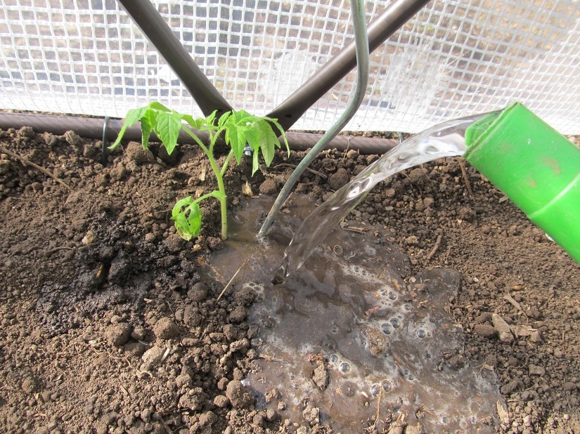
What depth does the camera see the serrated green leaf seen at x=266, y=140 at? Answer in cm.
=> 61.9 centimetres.
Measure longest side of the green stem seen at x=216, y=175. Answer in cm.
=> 13.5 centimetres.
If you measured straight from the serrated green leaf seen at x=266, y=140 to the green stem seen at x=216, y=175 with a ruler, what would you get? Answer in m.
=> 0.084 metres.
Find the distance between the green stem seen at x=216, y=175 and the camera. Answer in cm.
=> 66.0 centimetres.
